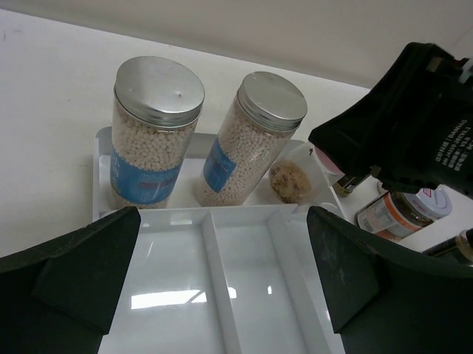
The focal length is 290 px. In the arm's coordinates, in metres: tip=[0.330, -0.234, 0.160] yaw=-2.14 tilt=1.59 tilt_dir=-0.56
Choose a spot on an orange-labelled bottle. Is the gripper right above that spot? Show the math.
Orange-labelled bottle: at (403, 214)
Spot straight below the gripper: (166, 299)
Gap right in the picture ≈ 0.249 m
Gap up in the picture ≈ 0.102 m
Picture right, in the arm's axes = (cos(yaw), sin(yaw)) = (cos(-2.14), sin(-2.14)) = (-0.539, -0.842)
Picture up, in the arm's axes = (-sin(yaw), cos(yaw)) = (0.842, -0.539)
Move = gap right · picture right + gap up · picture up = 0.249 · (-0.539, -0.842) + 0.102 · (0.842, -0.539) = (-0.048, -0.265) m
New position = tip + move = (0.330, -0.234) + (-0.048, -0.265) = (0.282, -0.499) m
Length of the move = √((-0.048)² + (-0.265)²) = 0.269 m
Lined up (within 0.02 m)? 0.269 ≥ 0.02, so no
